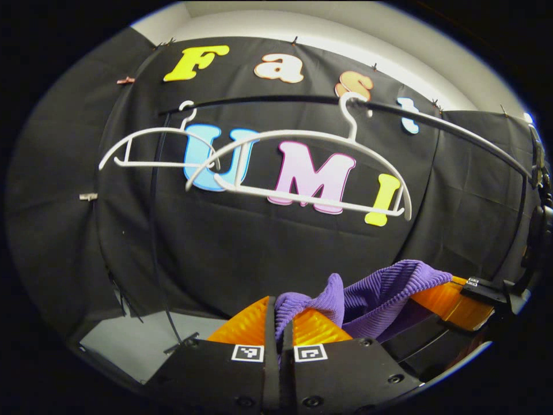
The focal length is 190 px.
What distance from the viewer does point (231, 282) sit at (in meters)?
0.868

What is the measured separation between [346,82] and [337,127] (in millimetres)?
295

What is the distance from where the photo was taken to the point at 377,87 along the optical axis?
641 millimetres

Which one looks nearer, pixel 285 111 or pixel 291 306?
pixel 291 306

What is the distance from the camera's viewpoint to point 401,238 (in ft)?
2.860

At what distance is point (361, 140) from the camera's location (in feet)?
2.284

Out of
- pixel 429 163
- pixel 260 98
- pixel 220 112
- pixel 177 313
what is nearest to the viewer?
pixel 260 98

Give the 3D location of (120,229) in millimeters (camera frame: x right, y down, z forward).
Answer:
(-850, 132, 728)

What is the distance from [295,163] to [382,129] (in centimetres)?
46.3

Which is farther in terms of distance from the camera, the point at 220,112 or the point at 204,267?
the point at 204,267

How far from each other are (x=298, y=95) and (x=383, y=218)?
32.66 inches

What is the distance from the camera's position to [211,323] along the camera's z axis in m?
0.918

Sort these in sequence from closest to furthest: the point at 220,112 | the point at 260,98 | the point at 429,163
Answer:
the point at 260,98 < the point at 220,112 < the point at 429,163

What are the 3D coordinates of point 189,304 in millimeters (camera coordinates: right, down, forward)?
(-535, 669, 889)

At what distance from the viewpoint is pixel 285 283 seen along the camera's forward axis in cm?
88.3

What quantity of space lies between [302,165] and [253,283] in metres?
0.701

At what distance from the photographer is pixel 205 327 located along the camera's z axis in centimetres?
87.2

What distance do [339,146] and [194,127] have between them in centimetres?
61.7

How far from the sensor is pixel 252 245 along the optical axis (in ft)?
2.683

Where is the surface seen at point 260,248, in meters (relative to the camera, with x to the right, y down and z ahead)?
(-0.076, 0.215, 0.825)

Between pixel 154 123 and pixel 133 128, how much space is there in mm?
125

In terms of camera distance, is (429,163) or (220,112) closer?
(220,112)

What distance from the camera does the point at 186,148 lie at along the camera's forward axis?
66.8 cm
